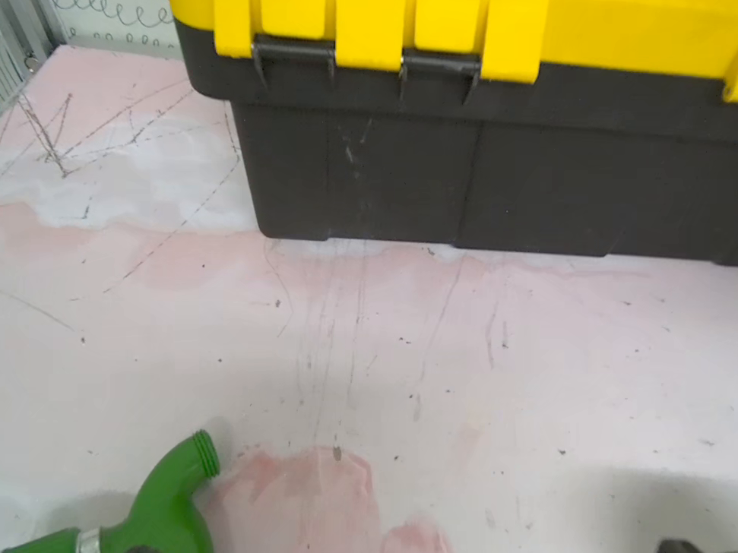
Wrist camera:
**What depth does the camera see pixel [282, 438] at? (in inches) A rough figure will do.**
9 in

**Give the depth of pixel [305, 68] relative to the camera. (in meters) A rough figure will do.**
0.20 m

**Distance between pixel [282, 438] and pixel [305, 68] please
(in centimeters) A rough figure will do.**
15 cm

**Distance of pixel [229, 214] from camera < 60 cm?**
Yes

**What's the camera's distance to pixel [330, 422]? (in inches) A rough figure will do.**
10 in

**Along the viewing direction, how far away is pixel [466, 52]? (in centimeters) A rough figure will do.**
19 cm

